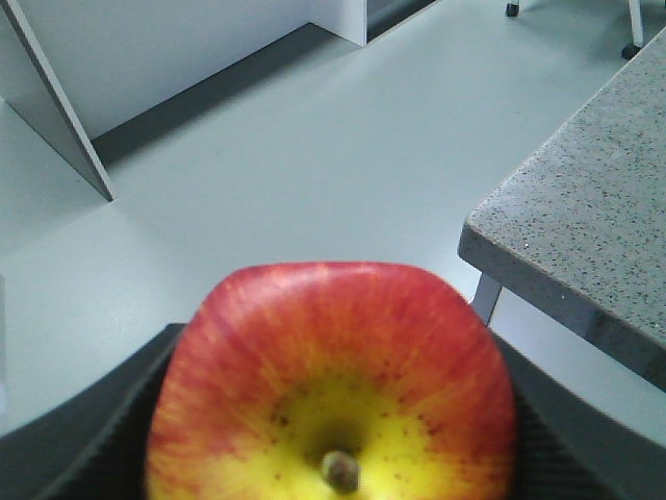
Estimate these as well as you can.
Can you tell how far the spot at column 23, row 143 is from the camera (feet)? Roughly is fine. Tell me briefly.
About 6 ft from the camera.
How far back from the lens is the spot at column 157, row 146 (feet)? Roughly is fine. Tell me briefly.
6 ft, roughly.
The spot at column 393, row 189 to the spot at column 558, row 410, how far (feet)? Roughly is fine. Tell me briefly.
Estimated: 5 ft.
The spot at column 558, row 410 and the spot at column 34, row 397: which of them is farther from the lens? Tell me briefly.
The spot at column 34, row 397 is the more distant one.
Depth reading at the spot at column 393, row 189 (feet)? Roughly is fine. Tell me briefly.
Somewhere near 5 ft.
